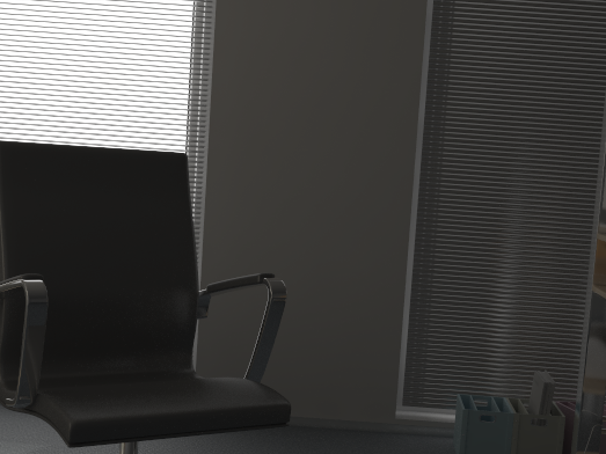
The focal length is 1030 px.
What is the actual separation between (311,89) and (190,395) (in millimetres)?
2029

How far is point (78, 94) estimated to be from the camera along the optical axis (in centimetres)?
420

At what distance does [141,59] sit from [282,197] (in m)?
0.77

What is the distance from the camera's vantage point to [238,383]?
228 centimetres

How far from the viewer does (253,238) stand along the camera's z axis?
13.2 feet

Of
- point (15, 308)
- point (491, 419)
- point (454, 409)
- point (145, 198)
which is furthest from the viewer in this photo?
point (454, 409)

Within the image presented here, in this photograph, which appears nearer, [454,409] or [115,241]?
[115,241]

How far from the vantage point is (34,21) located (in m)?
4.07

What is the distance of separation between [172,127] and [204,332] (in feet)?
2.75

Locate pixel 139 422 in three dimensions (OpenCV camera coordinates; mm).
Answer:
(-319, 382, 2011)

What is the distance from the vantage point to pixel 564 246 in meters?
4.01

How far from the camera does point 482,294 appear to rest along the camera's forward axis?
4.04m

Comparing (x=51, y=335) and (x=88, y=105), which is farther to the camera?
(x=88, y=105)

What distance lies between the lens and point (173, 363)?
2590 mm

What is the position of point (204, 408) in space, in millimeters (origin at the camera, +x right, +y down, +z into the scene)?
(-200, 370, 2095)

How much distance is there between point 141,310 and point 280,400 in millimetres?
499

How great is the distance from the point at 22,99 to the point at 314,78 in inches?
45.2

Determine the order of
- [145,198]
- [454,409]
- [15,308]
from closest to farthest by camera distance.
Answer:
[15,308]
[145,198]
[454,409]

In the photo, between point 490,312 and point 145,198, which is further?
point 490,312

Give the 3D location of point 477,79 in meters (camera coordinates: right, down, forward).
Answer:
(0.68, -0.57, 3.98)

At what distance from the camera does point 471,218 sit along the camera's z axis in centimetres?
402

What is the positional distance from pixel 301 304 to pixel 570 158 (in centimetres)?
120

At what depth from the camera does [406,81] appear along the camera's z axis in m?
3.94
